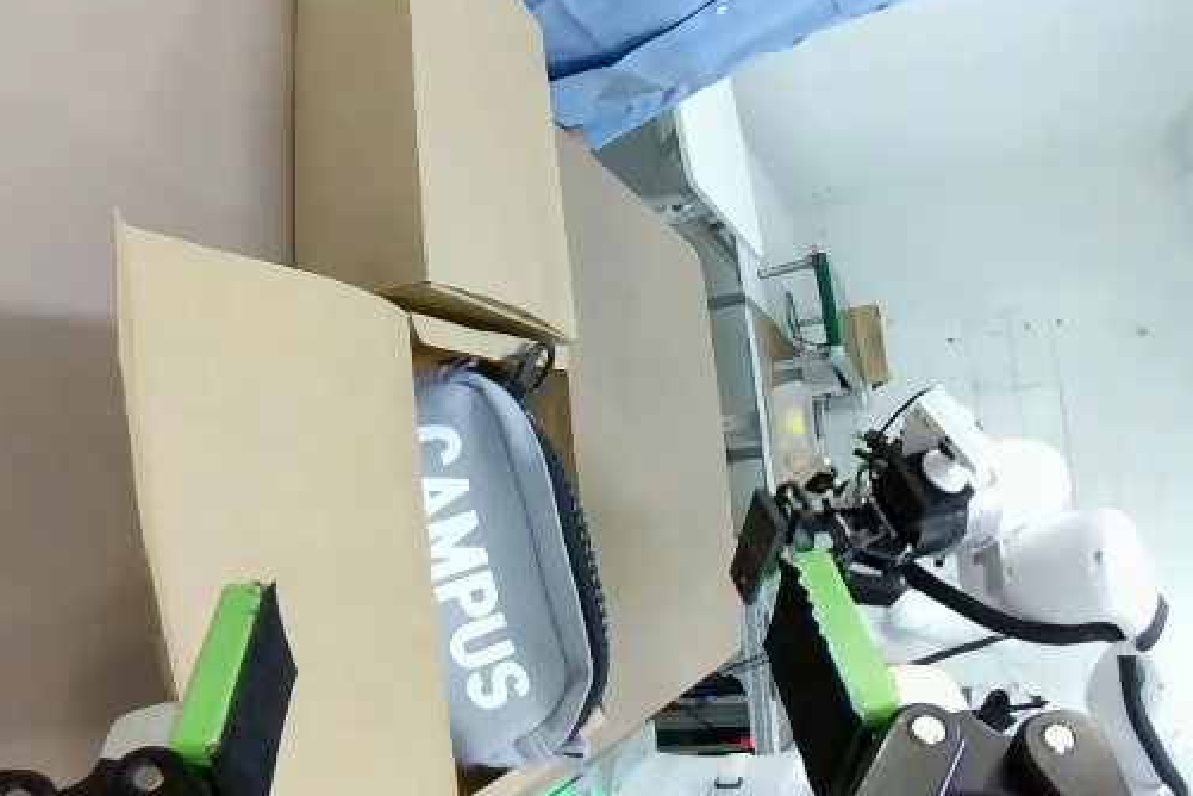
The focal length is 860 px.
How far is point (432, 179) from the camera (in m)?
0.427
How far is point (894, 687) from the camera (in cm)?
10.0
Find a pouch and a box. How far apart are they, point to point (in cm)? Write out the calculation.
Pouch: pixel (491, 582), depth ≈ 40.4 cm
Box: pixel (239, 475), depth ≈ 24.4 cm
Offset across the image ≈ 10.3 cm
Depth offset = 40.4 - 24.4 = 16.0 cm
Total distance = √(offset across the image² + depth offset²) = √(10.3² + 16.0²) = 19.0 cm
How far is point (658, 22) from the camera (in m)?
0.739
